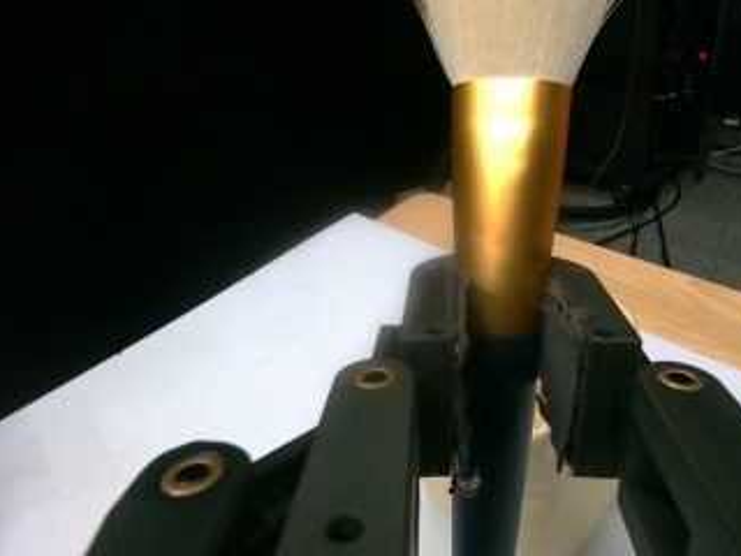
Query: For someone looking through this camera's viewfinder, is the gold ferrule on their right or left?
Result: right
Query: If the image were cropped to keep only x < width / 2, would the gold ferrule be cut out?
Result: yes
